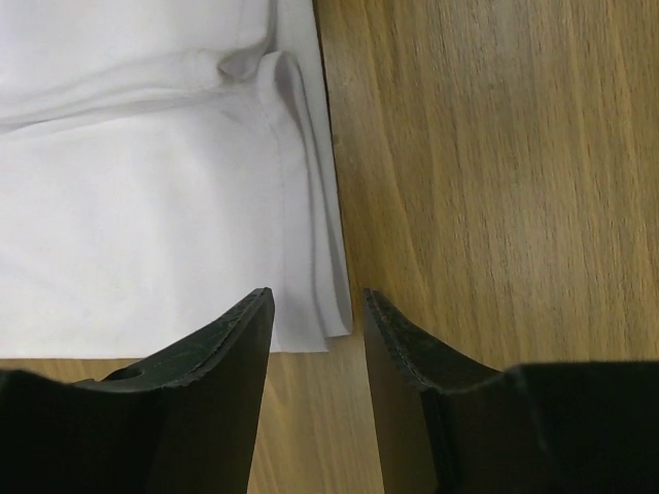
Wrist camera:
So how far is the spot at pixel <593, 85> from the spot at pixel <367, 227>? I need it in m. Roughly 0.09 meters
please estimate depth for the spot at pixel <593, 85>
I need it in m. Roughly 0.14 meters
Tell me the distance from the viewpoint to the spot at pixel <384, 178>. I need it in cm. Roughly 15 centimeters
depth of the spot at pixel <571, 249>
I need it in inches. Roughly 6 inches
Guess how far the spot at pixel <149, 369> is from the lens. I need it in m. Roughly 0.08 meters
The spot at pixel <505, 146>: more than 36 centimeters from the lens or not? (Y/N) N
